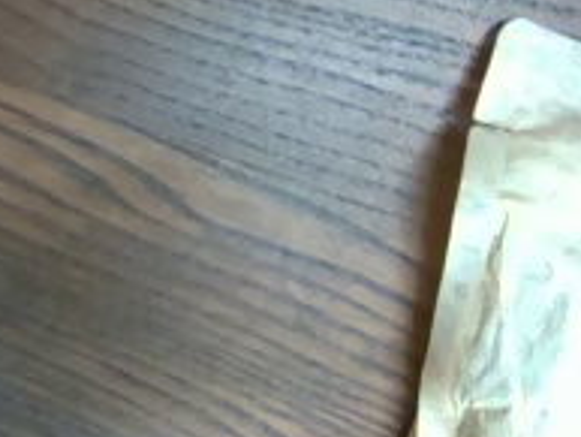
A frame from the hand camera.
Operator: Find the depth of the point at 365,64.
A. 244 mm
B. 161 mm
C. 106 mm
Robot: A
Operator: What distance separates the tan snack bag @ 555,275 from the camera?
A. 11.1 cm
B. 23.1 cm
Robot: B
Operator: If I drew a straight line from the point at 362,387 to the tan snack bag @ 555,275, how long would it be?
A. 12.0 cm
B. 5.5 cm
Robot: B
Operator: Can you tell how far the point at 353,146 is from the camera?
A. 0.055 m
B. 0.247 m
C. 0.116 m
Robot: B
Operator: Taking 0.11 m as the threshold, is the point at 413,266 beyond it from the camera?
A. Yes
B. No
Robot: A
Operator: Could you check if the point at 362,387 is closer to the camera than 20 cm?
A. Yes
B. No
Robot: B
